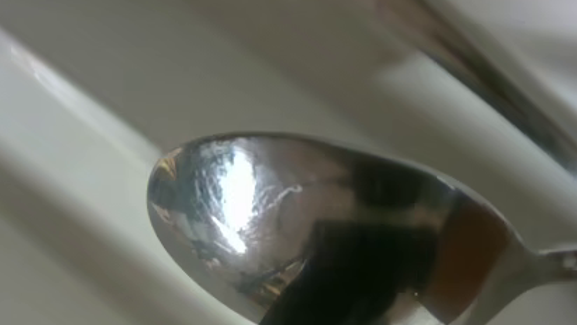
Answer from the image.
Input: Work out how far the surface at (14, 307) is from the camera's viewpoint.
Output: about 143 mm
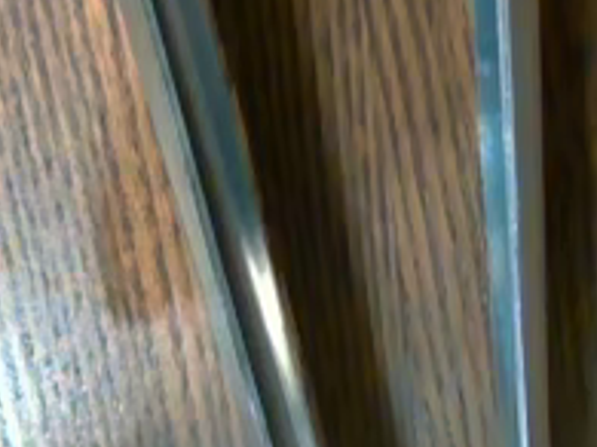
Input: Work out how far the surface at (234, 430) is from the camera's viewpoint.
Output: about 122 mm
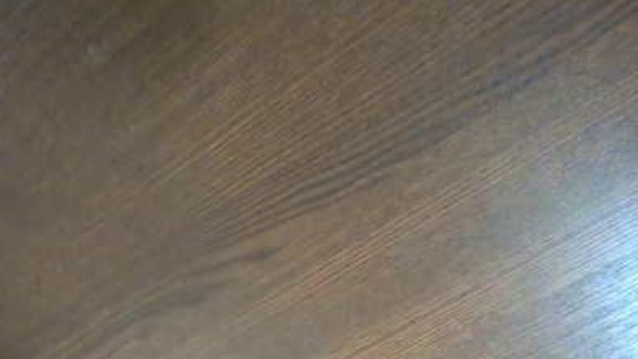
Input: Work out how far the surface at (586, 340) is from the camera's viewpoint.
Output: about 272 mm
